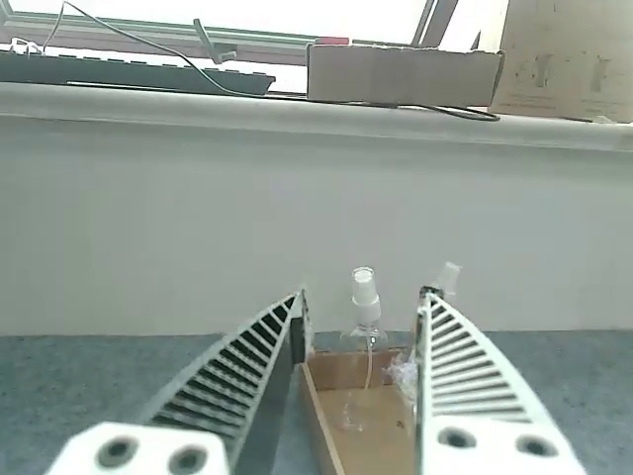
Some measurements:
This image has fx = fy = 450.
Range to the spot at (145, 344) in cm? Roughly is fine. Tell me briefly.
Depth: 49 cm.

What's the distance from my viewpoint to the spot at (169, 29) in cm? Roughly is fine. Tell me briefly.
Around 65 cm.

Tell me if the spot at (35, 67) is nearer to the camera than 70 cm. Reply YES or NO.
YES

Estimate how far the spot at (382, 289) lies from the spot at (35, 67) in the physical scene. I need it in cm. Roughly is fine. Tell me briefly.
They're about 41 cm apart.

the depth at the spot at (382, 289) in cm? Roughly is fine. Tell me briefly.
Estimated at 53 cm.

